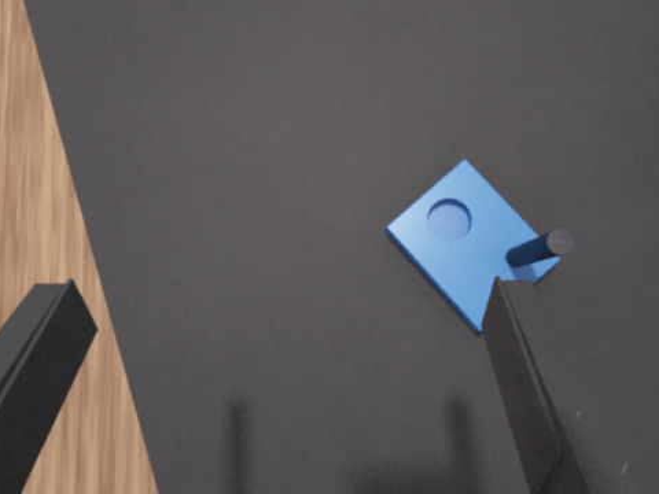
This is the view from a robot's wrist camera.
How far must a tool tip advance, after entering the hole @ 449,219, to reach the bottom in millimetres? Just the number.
7

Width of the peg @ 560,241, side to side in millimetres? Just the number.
9

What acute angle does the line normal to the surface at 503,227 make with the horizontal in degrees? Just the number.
90

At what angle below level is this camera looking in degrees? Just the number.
81

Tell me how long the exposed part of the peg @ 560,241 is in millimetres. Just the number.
49

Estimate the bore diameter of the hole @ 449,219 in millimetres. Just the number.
20

